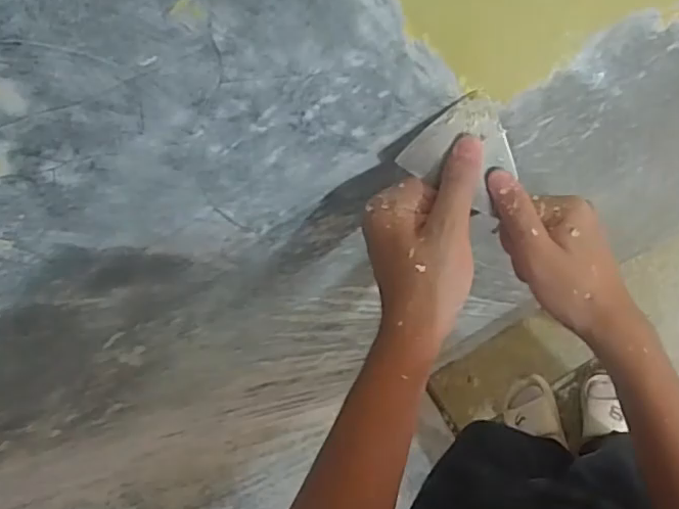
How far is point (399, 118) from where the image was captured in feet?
1.25

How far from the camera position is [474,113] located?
39.1 cm

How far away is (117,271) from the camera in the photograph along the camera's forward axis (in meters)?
0.37

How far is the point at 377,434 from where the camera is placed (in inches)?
15.05

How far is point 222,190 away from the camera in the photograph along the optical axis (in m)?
0.36

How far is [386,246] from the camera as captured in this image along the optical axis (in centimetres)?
39.8

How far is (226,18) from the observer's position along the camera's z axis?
0.23 meters

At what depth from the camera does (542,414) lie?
126.8cm

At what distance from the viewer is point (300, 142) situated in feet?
1.15
